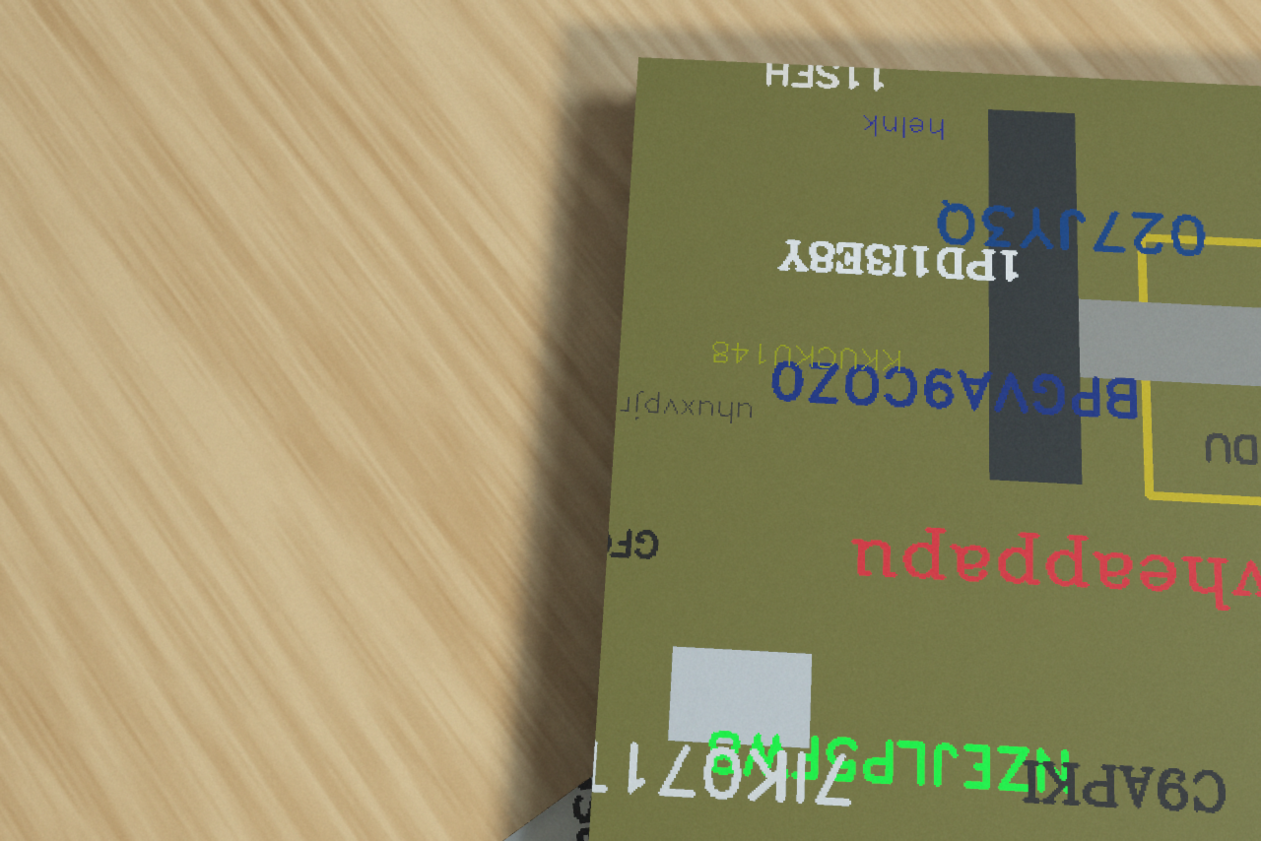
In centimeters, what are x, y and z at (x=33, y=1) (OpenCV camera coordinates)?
(-11.1, -7.8, 39.1)

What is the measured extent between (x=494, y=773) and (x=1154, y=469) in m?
0.119

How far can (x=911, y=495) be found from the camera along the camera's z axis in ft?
1.127

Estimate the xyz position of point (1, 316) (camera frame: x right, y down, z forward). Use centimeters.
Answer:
(-11.1, -1.8, 36.9)

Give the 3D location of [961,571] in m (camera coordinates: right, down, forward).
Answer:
(0.053, 0.024, 0.339)

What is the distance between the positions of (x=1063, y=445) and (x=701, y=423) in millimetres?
60

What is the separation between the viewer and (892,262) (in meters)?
0.358

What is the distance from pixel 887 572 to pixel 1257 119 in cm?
10.7

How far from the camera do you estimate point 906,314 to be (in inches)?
13.97

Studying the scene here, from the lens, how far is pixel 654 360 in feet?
1.155

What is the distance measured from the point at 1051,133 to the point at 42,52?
18.4 centimetres

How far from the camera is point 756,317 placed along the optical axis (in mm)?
355

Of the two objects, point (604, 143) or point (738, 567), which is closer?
point (738, 567)

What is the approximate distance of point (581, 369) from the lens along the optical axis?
365 millimetres

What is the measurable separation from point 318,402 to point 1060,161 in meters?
0.136

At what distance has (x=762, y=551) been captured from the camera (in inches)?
13.40

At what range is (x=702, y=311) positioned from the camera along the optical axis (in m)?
0.355

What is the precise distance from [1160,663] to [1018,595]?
0.025m

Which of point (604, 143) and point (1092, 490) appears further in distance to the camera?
point (604, 143)

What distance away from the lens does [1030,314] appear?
0.355 meters
